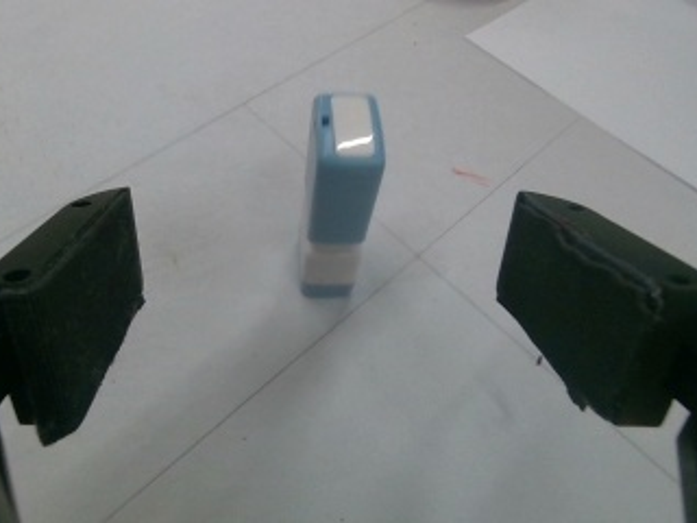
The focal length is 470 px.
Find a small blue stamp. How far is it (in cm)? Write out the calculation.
Location: (343, 190)
Endpoints: (307, 193), (376, 198)
Apparent size = √((376 − 307)² + (198 − 193)²) = 69 px
Actual size ≈ 1.5 cm
Distance = focal length × actual size / apparent size = 470 × 1.5 / 69 = 10.2 cm
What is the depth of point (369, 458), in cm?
12.2
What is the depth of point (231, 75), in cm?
19.4
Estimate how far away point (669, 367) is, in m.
0.068
